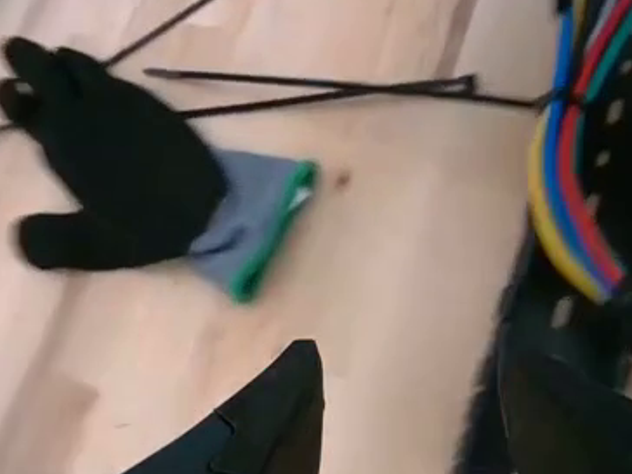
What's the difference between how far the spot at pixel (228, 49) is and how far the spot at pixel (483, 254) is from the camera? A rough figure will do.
8 cm
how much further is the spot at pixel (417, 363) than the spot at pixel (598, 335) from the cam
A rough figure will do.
6 cm
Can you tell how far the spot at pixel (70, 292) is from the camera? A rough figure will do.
33 cm
